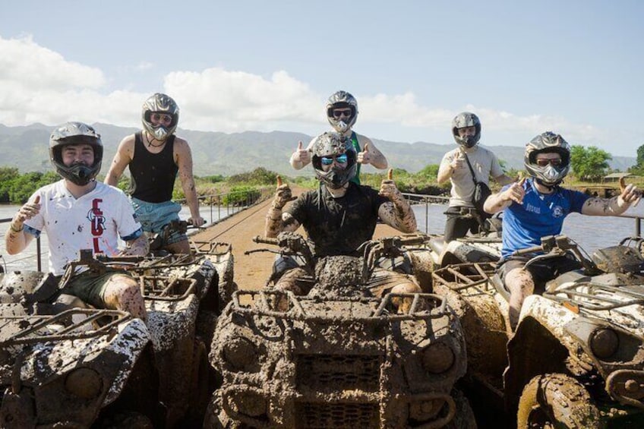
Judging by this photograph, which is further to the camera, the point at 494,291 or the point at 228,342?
the point at 494,291

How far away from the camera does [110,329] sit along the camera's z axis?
3.71 meters

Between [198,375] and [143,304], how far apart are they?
3.38 feet

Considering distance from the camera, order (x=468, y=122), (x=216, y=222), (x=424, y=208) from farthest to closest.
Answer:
(x=424, y=208), (x=216, y=222), (x=468, y=122)

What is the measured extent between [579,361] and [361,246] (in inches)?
68.9

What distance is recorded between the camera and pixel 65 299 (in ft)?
13.7

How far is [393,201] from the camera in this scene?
5.56 m

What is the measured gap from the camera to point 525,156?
580cm

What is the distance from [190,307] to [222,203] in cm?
3128

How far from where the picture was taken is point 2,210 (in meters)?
33.1

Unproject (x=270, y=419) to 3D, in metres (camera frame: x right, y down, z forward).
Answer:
(-0.28, 1.14, 3.52)

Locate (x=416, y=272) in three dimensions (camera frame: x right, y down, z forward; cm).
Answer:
(114, 71, 767)

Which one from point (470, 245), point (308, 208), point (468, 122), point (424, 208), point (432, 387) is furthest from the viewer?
point (424, 208)

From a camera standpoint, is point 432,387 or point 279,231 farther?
point 279,231

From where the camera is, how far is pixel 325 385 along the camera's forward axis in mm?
3525

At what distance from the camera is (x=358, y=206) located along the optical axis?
5715 mm

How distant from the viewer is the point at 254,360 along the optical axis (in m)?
3.67

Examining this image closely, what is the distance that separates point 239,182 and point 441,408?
70698mm

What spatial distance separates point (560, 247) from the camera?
475 centimetres

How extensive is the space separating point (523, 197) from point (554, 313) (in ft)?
5.68

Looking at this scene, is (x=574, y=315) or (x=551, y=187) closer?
(x=574, y=315)

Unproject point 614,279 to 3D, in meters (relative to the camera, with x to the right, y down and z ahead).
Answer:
(2.02, 0.44, 4.37)

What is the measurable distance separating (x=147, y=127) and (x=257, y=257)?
8722 mm
